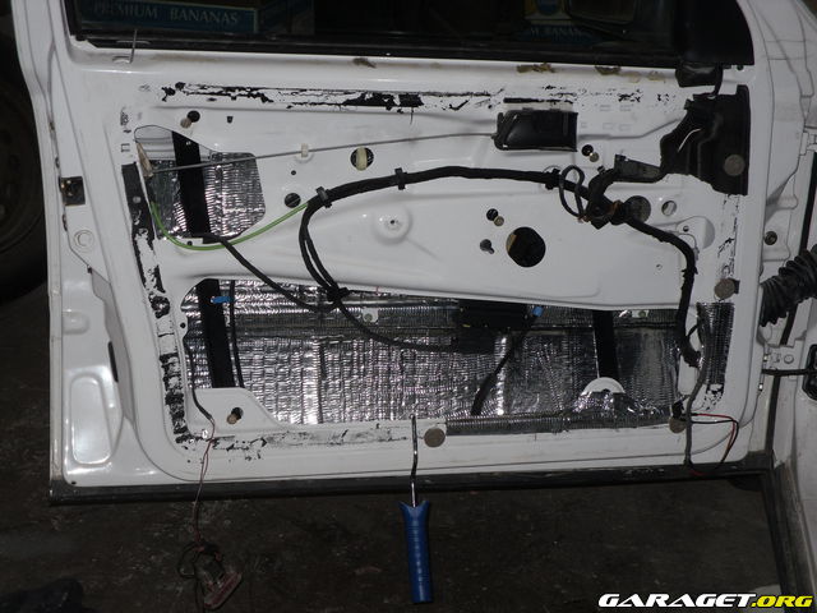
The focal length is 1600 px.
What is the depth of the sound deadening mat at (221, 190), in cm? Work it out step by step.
Endpoints: (151, 196), (263, 196)
Actual size ≈ 15.3 cm
Apparent size = 263 - 151 = 112 px
Distance from the camera = focal length × actual size / apparent size = 1600 × 15.3 / 112 = 218.6 cm
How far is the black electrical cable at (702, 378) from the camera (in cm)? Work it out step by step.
Endpoints: (703, 307), (702, 476)
Actual size ≈ 24.5 cm
Apparent size = √((703 - 702)² + (476 - 307)²) = 169 px
Distance from the camera = focal length × actual size / apparent size = 1600 × 24.5 / 169 = 232.0 cm
